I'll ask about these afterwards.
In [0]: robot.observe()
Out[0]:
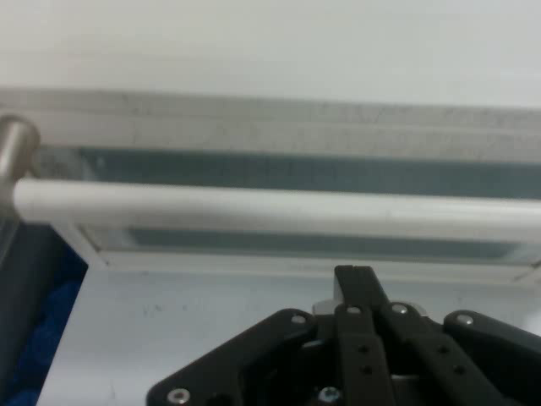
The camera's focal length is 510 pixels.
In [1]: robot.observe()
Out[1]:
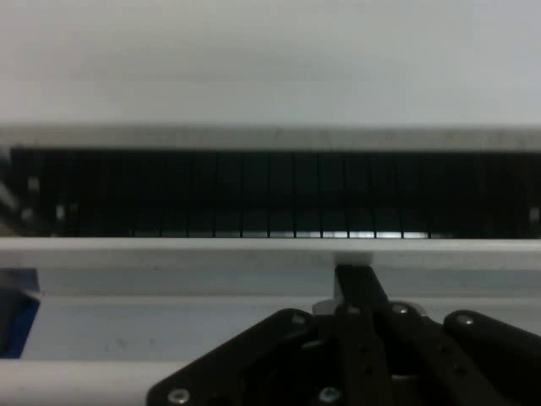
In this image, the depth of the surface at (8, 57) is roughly 0.19 m.
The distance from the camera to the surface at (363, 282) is 0.16 m.
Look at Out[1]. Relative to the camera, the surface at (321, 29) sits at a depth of 0.20 m.
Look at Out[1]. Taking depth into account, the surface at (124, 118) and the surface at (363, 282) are 0.10 m apart.
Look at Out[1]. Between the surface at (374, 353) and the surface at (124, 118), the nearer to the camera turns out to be the surface at (374, 353).
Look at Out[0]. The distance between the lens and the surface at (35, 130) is 0.27 m.
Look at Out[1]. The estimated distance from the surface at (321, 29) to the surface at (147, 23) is 0.07 m.
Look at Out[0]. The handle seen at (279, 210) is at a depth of 0.25 m.
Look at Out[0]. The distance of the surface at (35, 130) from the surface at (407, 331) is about 0.23 m.
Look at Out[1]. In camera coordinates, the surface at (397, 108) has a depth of 0.19 m.
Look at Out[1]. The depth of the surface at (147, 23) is 0.20 m.
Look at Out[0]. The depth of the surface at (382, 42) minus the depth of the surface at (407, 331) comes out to 0.15 m.
